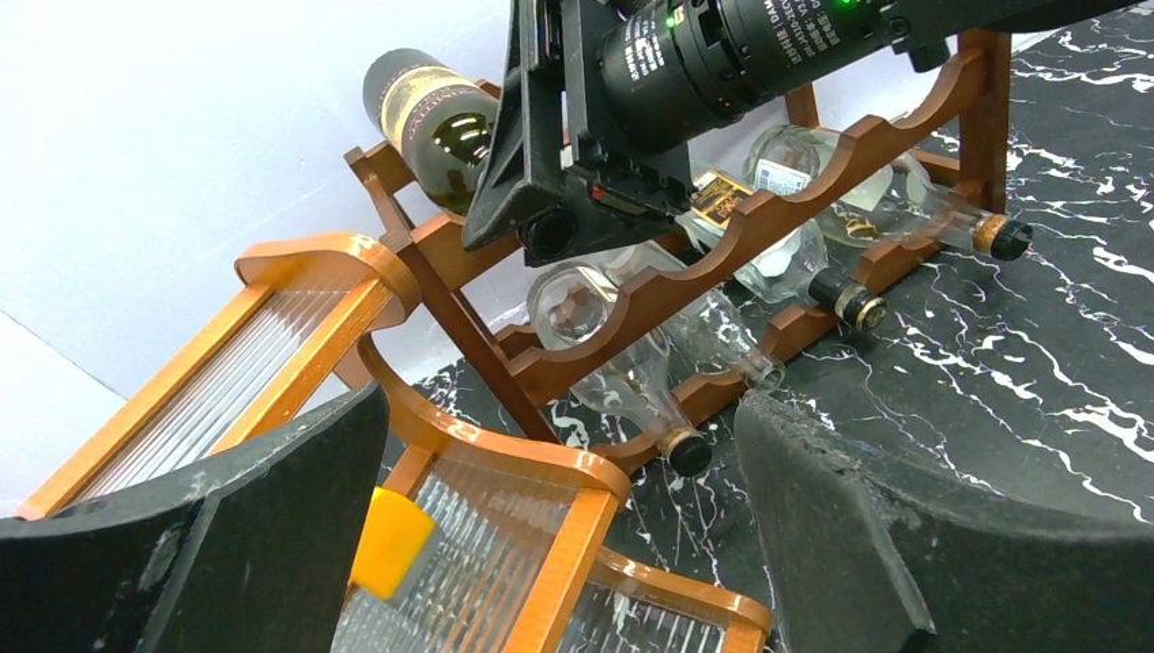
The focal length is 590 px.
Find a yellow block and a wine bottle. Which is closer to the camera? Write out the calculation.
Yellow block: pixel (391, 542), depth: about 27.7 cm
Wine bottle: pixel (434, 116), depth: about 34.3 cm
Compare the depths: 27.7 < 34.3
Closer to the camera: yellow block
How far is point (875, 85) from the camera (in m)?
0.648
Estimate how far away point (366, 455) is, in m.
0.136
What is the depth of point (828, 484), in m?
0.096
